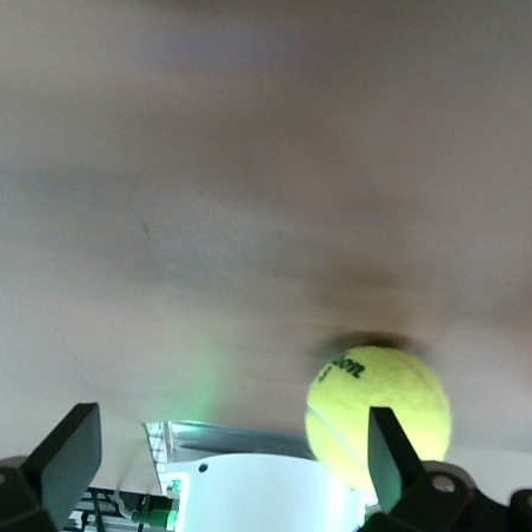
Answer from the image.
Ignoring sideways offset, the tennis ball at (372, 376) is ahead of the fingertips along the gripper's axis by 0.032m.
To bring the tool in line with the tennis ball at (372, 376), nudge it right.
